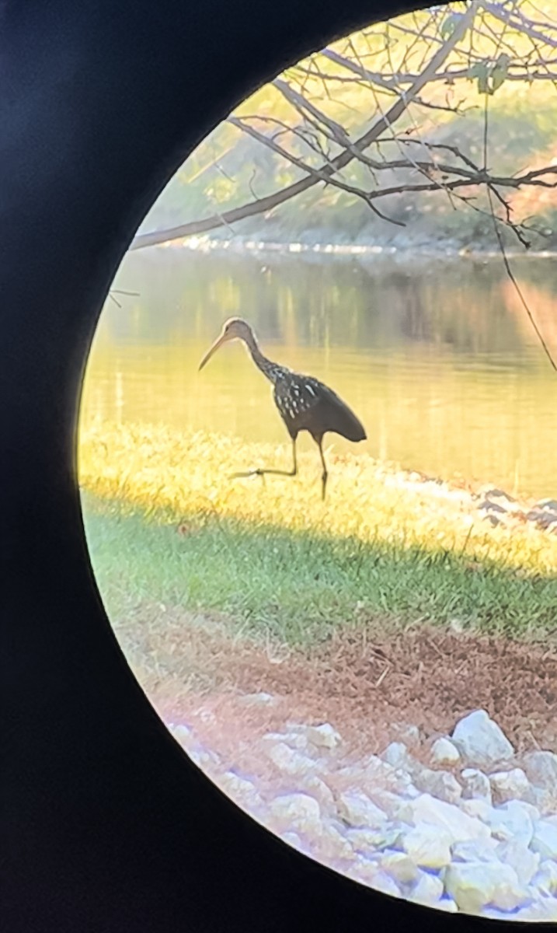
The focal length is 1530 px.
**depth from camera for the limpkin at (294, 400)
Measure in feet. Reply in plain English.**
It's 13.1 feet away.

